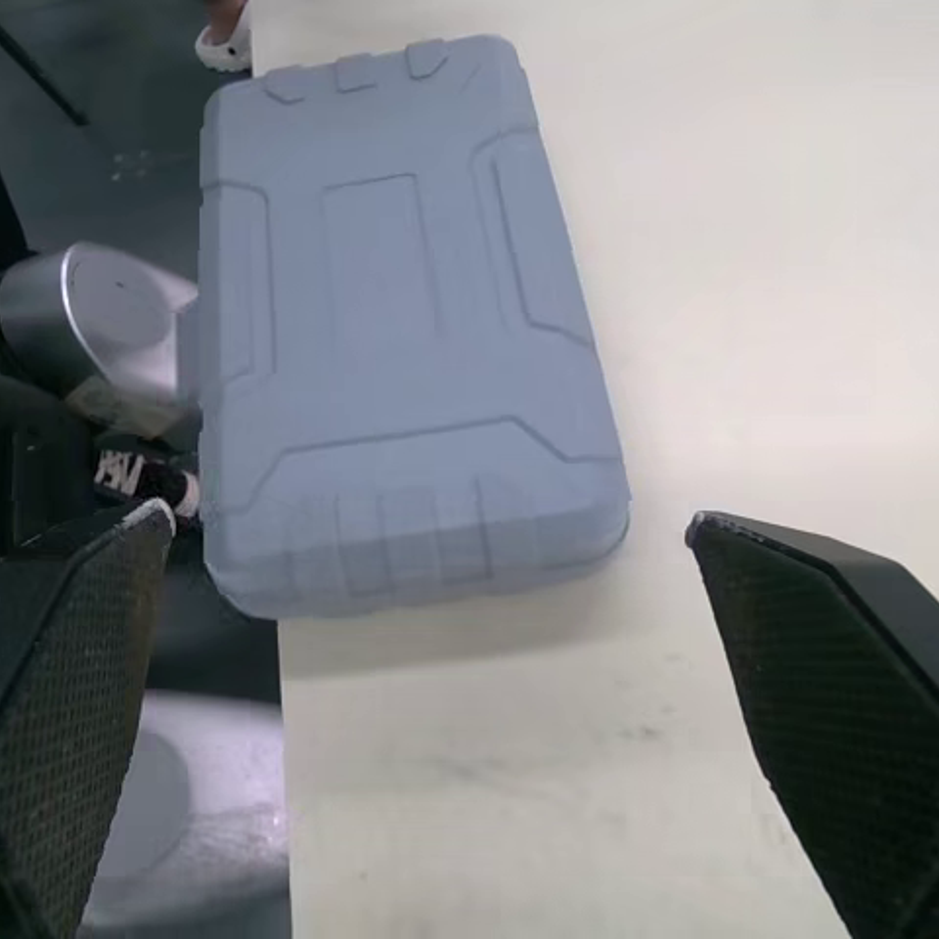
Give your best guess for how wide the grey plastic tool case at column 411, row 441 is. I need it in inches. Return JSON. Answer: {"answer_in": 4.4}
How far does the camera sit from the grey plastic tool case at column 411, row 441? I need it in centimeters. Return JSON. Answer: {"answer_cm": 20.5}
